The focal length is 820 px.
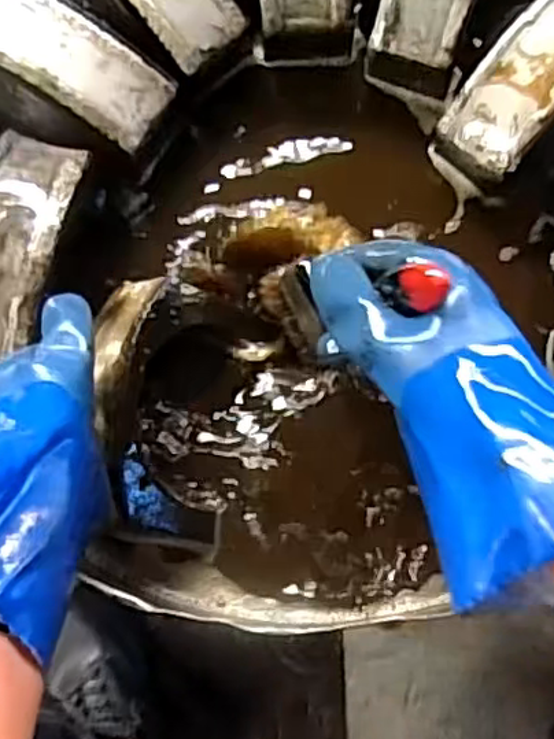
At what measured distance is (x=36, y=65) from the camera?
1.803ft

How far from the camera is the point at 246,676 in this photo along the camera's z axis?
0.814 m

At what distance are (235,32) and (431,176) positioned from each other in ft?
0.541

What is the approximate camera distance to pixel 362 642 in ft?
2.660

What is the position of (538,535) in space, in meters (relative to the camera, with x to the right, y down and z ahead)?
(0.117, 0.074, 0.352)

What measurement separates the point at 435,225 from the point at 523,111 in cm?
9.2

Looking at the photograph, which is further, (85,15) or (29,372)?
(85,15)

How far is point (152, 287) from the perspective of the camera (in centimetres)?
53.8

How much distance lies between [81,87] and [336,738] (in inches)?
24.93

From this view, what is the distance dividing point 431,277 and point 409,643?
1.711 ft

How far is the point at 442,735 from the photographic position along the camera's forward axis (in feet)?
2.599

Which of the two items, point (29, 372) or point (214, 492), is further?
point (214, 492)

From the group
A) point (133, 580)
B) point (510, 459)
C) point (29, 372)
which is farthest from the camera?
point (133, 580)

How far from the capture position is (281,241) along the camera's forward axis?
57.5 cm

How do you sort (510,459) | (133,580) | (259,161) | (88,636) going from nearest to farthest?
(510,459) → (133,580) → (259,161) → (88,636)

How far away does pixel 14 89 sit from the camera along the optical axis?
21.98 inches

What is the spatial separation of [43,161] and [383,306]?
251 mm

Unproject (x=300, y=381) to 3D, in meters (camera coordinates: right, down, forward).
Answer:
(0.017, 0.009, 0.559)

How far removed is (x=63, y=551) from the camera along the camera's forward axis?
395 millimetres

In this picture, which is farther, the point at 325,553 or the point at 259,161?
the point at 259,161

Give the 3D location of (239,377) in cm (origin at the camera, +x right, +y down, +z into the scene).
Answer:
(-2.5, 0.7, 57.0)

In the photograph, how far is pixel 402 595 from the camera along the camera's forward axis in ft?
1.715

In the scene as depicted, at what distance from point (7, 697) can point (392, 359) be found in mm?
240
